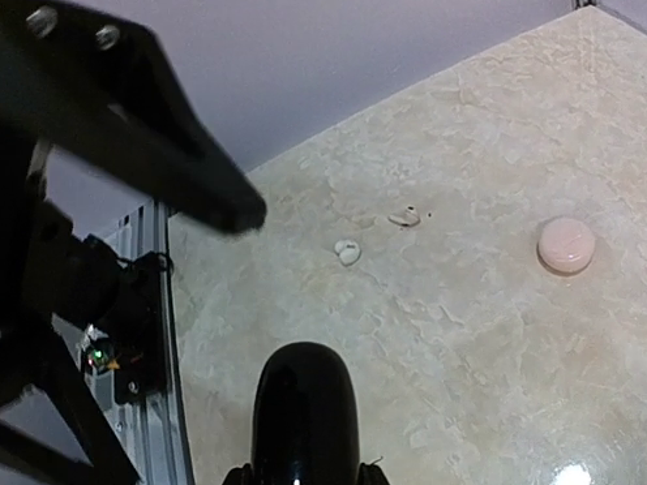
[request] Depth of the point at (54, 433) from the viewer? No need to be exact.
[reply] The depth is 44 cm.
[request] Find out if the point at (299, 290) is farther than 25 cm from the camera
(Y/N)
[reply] Y
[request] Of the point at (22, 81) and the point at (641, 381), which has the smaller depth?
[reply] The point at (22, 81).
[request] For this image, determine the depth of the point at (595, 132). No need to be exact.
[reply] Maybe 40 cm.
